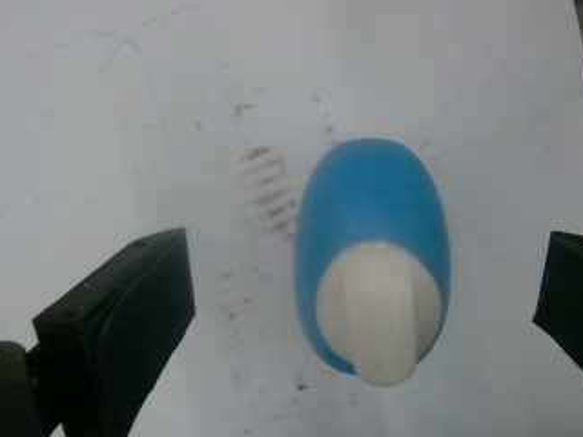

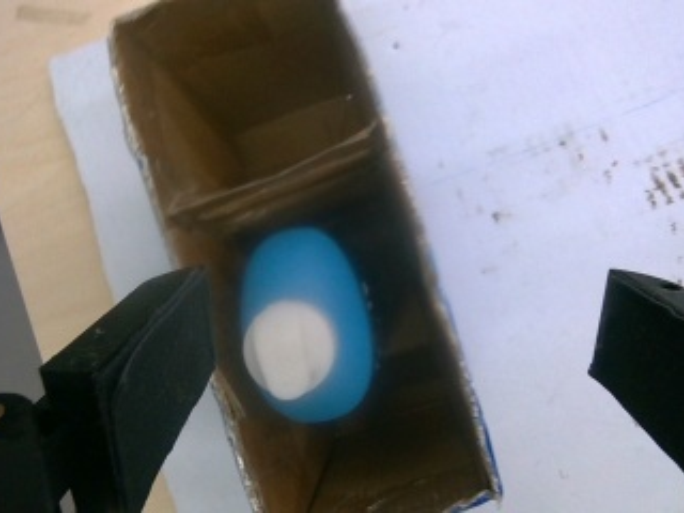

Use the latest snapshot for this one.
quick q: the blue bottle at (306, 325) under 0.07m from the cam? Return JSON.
{"answer": false}
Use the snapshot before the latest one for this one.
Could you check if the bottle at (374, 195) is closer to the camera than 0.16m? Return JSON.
{"answer": true}
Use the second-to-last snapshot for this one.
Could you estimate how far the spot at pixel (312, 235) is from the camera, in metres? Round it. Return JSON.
{"answer_m": 0.13}
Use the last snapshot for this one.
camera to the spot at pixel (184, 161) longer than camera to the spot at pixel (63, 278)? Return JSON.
{"answer": false}
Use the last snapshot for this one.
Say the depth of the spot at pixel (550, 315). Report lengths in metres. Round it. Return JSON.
{"answer_m": 0.34}
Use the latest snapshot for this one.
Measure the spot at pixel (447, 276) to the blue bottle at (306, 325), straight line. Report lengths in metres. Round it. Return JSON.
{"answer_m": 0.21}
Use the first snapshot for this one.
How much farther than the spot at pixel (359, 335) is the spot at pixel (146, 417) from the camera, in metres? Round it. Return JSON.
{"answer_m": 0.23}
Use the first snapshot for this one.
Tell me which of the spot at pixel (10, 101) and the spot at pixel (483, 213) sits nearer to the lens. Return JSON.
{"answer": "spot at pixel (483, 213)"}
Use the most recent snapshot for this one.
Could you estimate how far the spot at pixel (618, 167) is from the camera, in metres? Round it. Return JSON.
{"answer_m": 0.34}
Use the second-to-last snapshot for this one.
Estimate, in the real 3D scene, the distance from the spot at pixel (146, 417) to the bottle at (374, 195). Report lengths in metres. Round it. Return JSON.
{"answer_m": 0.30}
